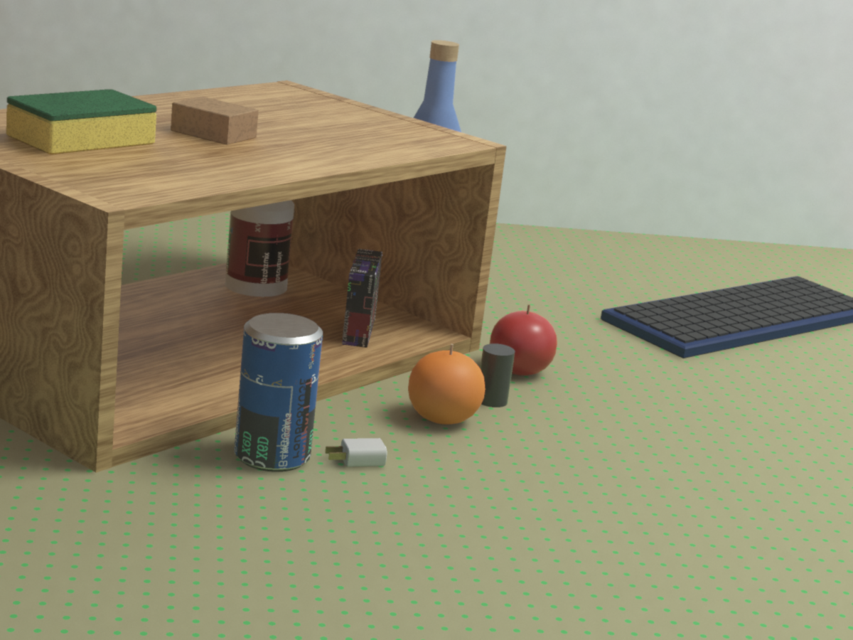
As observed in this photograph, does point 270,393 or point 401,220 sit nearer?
point 270,393

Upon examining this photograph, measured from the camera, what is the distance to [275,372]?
126.7cm

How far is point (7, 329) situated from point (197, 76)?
75.6 cm

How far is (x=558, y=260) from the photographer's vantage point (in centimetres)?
197.8

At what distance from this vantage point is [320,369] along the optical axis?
1.489 m

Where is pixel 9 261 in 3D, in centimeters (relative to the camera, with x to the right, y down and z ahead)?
(-34.9, -4.9, 128.6)

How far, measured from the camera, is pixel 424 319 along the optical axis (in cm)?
165.8

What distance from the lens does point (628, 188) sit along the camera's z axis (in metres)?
2.121

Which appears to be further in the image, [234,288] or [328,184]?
[234,288]

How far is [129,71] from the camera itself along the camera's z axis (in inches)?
77.73

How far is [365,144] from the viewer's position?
4.929ft

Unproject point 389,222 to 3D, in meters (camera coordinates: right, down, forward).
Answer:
(-0.040, -0.106, 1.666)

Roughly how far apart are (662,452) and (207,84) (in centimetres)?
86.6

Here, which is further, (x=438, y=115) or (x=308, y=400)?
(x=438, y=115)

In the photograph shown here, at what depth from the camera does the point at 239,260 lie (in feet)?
5.438

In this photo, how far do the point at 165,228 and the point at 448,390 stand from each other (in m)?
0.642

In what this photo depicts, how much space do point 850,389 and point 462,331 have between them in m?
0.424
